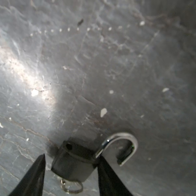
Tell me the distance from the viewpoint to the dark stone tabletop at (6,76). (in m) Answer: Maybe 0.064 m.
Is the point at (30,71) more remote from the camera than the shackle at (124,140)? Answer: no
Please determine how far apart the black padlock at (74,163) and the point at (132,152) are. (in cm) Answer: About 4.7 cm, straight-line.
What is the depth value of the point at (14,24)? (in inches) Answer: 2.1 in.
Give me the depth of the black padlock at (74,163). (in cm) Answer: The depth is 8.5 cm.
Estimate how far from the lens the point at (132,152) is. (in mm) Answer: Looks like 96 mm.
